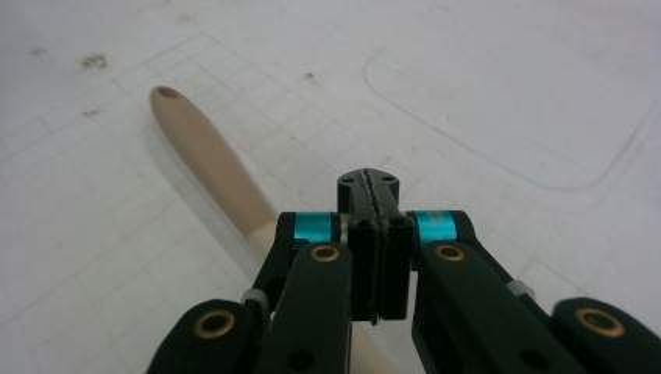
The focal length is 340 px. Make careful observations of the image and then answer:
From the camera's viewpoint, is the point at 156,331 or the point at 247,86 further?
the point at 247,86

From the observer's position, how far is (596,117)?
0.180m

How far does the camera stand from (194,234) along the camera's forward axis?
156 millimetres

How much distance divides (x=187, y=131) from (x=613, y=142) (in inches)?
8.66

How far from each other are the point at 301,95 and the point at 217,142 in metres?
0.058

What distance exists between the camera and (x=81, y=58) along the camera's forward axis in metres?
0.241

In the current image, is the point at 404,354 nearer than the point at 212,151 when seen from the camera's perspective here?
Yes

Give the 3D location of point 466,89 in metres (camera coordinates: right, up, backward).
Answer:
(0.080, 0.057, -0.198)

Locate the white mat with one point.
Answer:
[499,86]

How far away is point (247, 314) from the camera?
2.09 inches

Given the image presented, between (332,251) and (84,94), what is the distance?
23.2 cm

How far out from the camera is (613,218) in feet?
0.484

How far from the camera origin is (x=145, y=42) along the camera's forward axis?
246mm

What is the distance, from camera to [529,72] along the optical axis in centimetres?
20.3

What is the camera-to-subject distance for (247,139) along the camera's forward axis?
18.7 cm

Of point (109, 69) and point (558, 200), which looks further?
point (109, 69)

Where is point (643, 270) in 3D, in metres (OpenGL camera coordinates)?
(0.125, -0.034, -0.135)

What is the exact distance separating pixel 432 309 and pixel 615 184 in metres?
0.149
